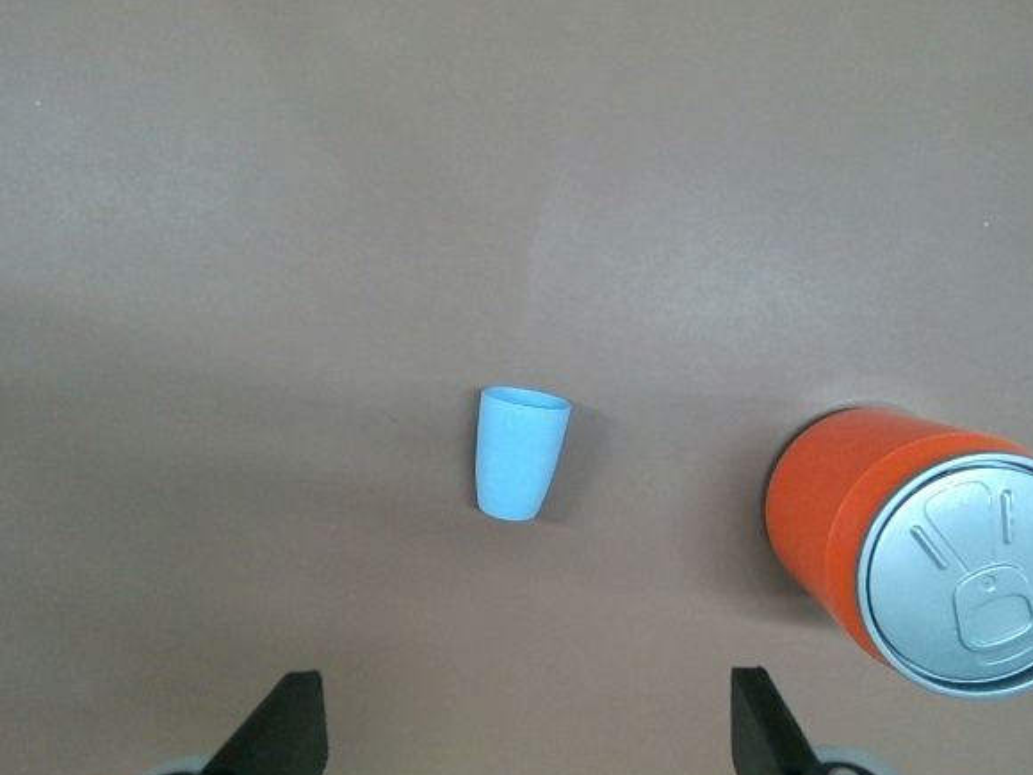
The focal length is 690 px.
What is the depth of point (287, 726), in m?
0.131
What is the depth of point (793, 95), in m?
0.595
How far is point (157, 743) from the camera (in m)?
0.699
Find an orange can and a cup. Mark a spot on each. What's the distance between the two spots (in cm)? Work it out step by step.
Orange can: at (951, 549), depth ≈ 44.3 cm
Cup: at (524, 421), depth ≈ 57.6 cm
Offset across the image ≈ 29.8 cm
Depth offset = 57.6 − 44.3 = 13.3 cm
Total distance = √(offset across the image² + depth offset²) = √(29.8² + 13.3²) = 32.6 cm
